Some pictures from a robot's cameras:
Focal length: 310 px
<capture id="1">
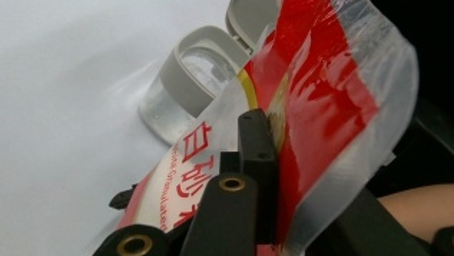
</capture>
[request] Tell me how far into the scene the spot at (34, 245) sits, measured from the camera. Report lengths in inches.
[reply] Maybe 9.3 inches.
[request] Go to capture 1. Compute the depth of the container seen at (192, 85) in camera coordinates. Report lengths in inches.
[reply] Roughly 9.9 inches from the viewpoint.
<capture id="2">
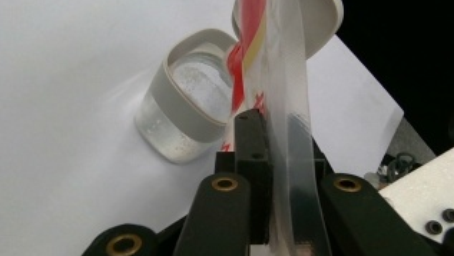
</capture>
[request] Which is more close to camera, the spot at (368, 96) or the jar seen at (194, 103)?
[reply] That would be the jar seen at (194, 103).
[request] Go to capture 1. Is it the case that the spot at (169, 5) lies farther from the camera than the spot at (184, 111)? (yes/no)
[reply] yes
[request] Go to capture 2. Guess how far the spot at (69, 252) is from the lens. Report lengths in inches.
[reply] 9.3 inches from the camera.
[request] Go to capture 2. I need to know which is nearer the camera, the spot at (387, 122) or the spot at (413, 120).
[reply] The spot at (387, 122) is in front.
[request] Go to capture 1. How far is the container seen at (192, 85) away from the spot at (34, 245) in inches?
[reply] approx 6.7 inches
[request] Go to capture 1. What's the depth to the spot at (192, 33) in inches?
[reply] Depth: 10.8 inches.
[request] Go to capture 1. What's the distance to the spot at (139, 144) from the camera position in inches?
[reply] Roughly 12.4 inches.
